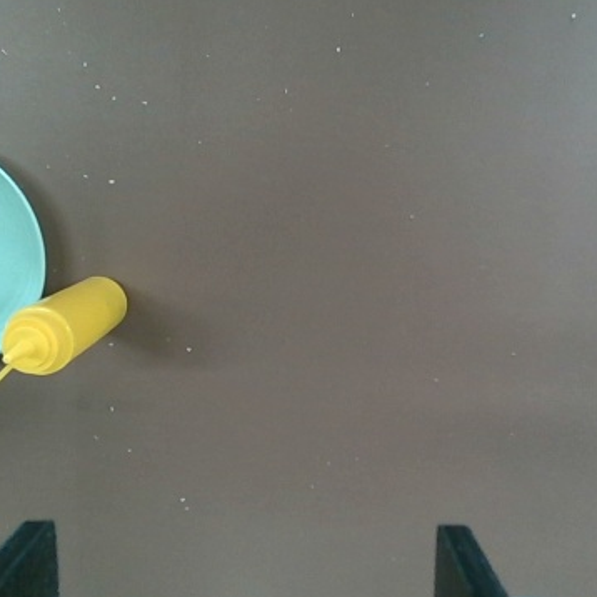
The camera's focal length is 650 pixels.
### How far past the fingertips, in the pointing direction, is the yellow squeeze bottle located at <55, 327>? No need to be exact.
Roughly 26 centimeters ahead of the tips.

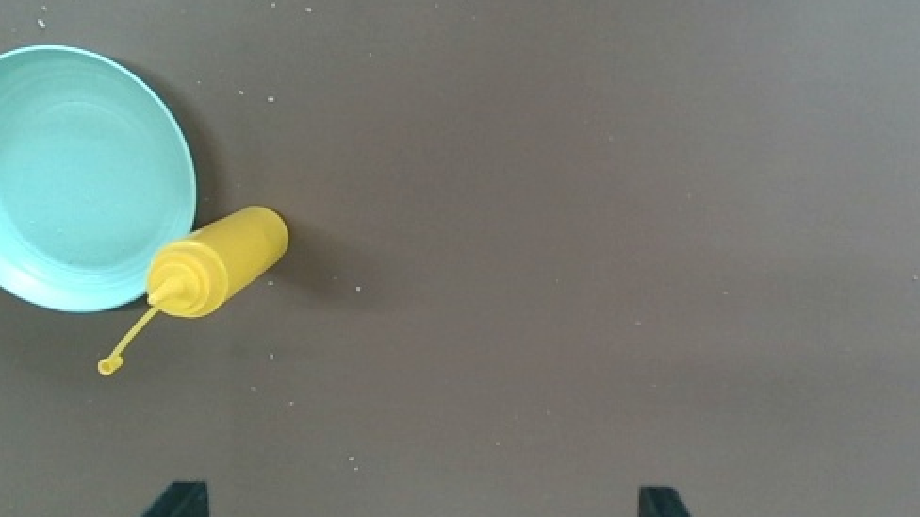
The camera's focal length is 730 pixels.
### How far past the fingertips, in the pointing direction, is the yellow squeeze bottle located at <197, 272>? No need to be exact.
Roughly 25 centimeters ahead of the tips.

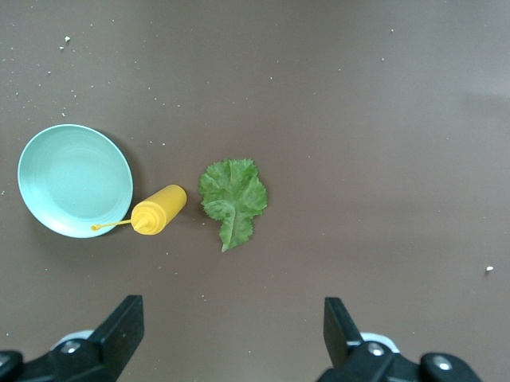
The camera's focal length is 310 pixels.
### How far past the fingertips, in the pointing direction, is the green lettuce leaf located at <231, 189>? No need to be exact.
Roughly 38 centimeters ahead of the tips.

